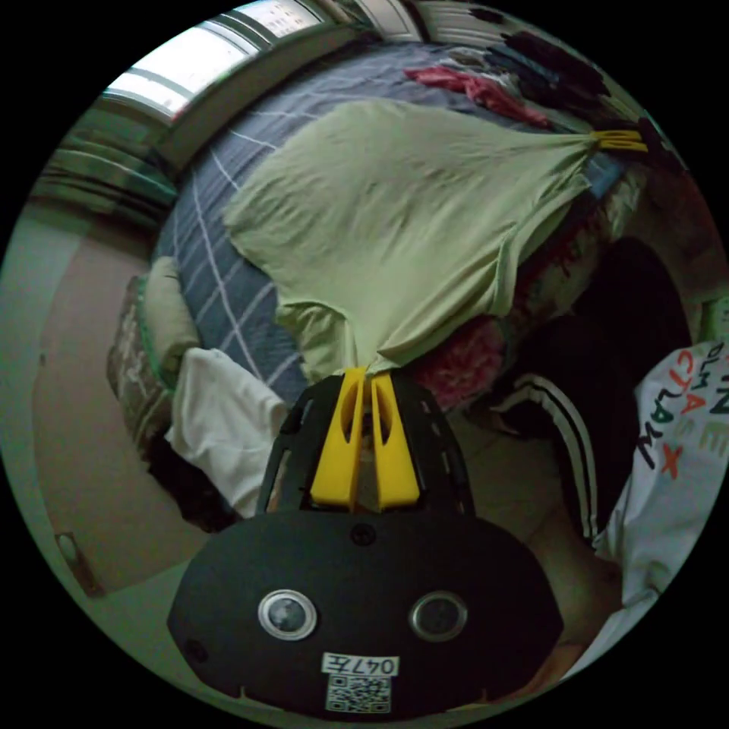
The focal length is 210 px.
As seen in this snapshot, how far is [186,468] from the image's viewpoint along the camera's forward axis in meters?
0.448

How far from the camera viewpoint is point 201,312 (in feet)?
1.860

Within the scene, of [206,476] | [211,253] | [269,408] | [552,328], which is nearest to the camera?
[552,328]

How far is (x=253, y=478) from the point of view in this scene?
1.291 ft

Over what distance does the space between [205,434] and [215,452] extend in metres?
0.053

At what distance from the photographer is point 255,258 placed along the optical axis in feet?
1.567

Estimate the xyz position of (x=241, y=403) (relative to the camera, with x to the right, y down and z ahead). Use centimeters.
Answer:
(-27.9, 7.2, 42.4)

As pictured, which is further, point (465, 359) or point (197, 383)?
point (197, 383)

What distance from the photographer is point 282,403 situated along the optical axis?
15.33 inches

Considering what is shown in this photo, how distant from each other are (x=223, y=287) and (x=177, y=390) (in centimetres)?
32.7

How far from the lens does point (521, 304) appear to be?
0.288m

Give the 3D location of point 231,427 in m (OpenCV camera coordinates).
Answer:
(-0.313, 0.128, 0.423)

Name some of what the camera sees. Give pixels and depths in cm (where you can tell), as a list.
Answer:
- bed (220, 266): 54.8 cm
- light green short sleeve (396, 220)
- pillow (163, 320)
- white garment (220, 424): 42.7 cm

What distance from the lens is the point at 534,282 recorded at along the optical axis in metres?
0.273

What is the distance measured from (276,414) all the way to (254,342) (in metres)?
0.197

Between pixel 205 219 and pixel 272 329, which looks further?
pixel 205 219

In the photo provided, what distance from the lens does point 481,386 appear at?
0.332 metres

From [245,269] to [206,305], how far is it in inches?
8.09
